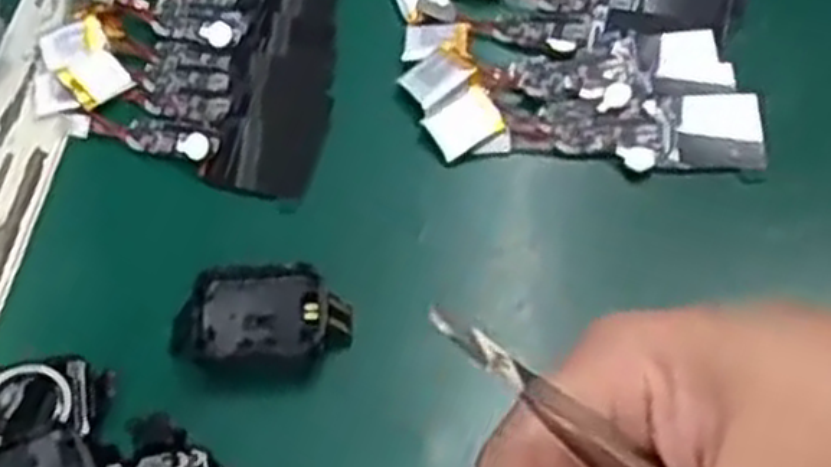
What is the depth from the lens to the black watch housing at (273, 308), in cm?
34.8
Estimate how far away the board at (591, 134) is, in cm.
38.4
